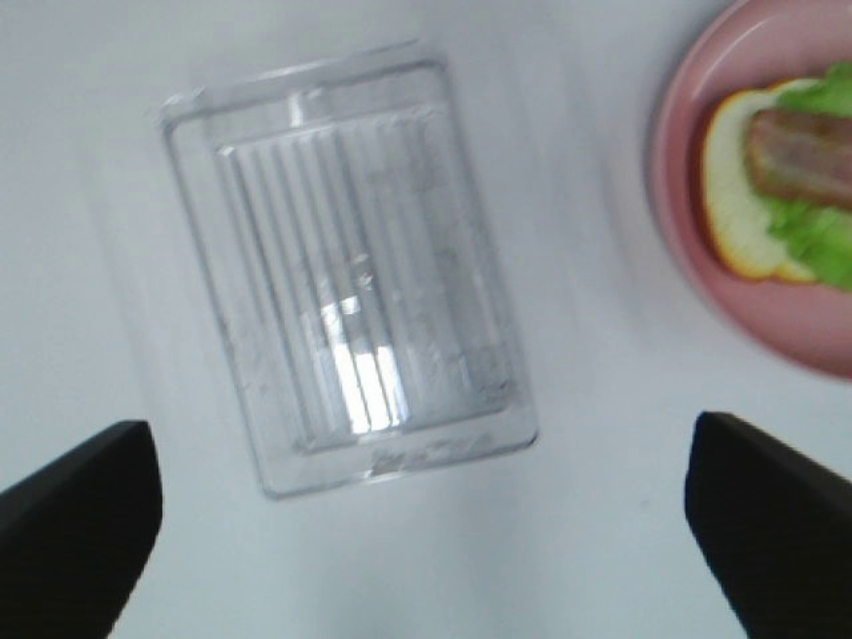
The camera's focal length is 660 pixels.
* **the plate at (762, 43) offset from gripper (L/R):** right: 17.6 cm
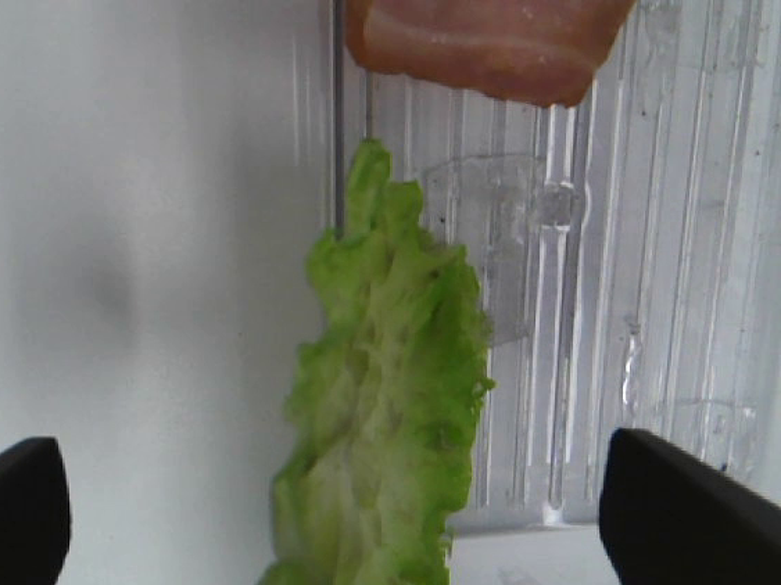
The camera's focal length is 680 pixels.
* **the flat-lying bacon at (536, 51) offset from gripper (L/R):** right: 4.9 cm
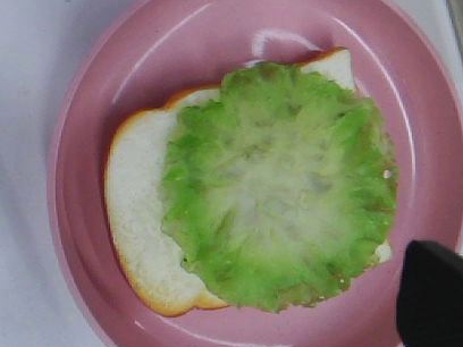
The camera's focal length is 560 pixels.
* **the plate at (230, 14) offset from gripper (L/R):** right: 2.8 cm
